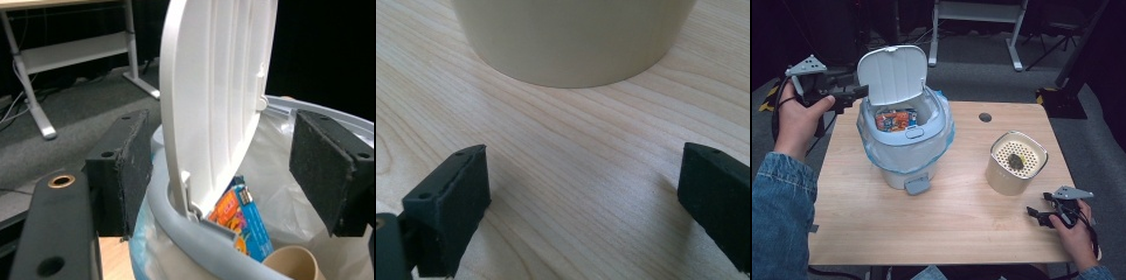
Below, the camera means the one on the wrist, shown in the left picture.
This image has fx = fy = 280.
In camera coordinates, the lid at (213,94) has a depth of 16.1 cm.
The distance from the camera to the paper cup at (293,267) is 28.0 cm.
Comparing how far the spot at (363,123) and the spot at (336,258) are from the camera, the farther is the spot at (336,258).
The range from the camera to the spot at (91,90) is 215.3 cm.
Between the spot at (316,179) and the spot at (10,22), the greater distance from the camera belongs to the spot at (10,22).
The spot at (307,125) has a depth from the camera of 9.8 cm.
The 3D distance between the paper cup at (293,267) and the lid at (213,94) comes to 22.2 cm.
